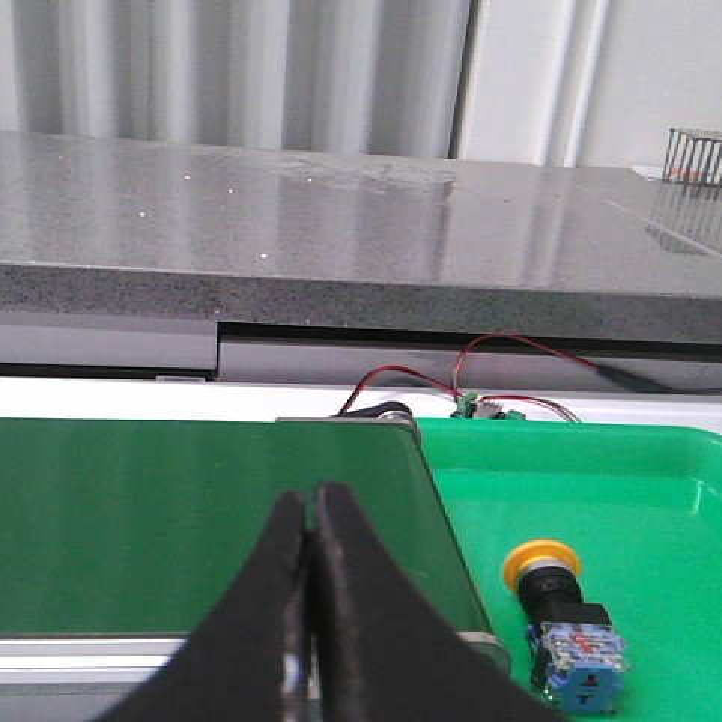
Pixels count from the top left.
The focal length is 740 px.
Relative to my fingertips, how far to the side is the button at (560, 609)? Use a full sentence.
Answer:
The horizontal offset in the image from the tool tip to the button at (560, 609) is 11.1 cm to the right.
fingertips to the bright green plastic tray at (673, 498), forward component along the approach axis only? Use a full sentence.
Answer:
The approach-axis offset between the TCP and the bright green plastic tray at (673, 498) is 31.5 cm.
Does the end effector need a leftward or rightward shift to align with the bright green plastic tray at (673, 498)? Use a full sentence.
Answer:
To grasp the bright green plastic tray at (673, 498), the jaws have to slide right.
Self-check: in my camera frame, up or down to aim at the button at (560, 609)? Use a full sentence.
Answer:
In the camera picture, the jaws need to travel toward the button at (560, 609) by going down.
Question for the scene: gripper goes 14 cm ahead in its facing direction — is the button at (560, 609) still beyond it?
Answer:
yep
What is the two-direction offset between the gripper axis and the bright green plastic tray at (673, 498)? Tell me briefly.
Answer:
Go 22.8 cm to the right and 18.9 cm down.
